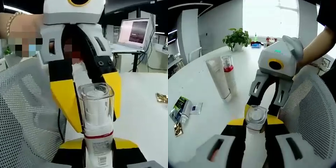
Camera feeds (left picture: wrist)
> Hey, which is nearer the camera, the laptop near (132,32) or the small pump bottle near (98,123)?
The small pump bottle is the nearer one.
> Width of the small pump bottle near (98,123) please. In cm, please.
The small pump bottle near (98,123): about 2.7 cm.
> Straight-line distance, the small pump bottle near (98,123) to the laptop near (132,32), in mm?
Estimated: 783 mm.
